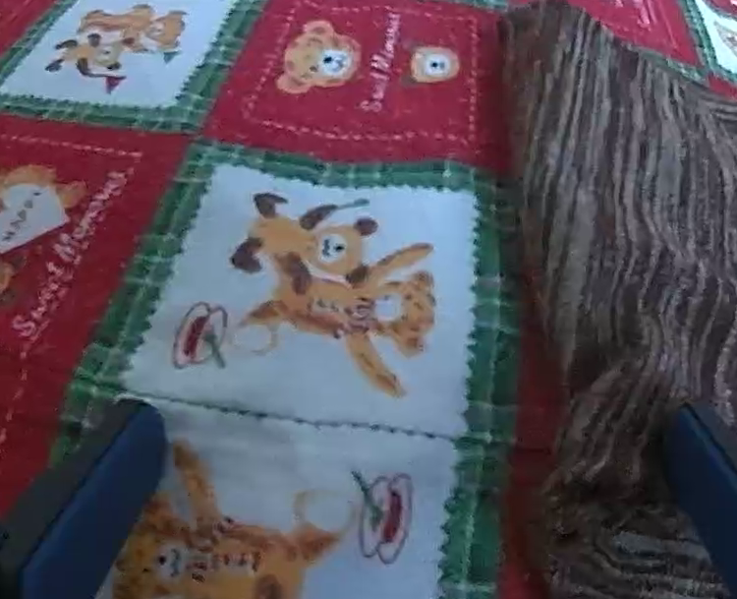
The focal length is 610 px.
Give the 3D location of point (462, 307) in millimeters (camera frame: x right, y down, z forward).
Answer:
(21, 2, 135)

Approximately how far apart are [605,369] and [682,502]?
3.4 centimetres

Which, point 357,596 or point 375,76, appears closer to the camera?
point 357,596

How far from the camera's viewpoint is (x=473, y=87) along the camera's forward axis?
0.185 meters

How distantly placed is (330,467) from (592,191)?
95mm

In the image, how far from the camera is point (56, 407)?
0.112 m

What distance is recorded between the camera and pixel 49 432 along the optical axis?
4.28 inches

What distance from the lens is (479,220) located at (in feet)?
0.495

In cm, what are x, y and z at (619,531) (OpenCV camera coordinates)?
(4.7, 4.6, 10.2)

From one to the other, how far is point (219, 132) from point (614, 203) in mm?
111

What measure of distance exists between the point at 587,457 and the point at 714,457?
0.093 feet

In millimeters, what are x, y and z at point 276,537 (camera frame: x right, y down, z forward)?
(-17, 43, 103)

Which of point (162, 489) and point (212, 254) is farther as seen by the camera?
point (212, 254)

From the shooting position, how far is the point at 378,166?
0.160 metres

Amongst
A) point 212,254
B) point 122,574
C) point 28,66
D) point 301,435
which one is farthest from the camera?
point 28,66

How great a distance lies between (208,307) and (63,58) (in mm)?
125

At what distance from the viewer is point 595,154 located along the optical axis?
0.153 m

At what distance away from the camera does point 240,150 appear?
6.34 inches

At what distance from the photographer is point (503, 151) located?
16.7 cm

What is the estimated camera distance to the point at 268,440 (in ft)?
0.372

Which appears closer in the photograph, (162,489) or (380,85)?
(162,489)

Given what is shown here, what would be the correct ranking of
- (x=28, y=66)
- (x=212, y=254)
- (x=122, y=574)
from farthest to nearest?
(x=28, y=66) → (x=212, y=254) → (x=122, y=574)

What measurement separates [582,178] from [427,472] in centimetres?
8.7
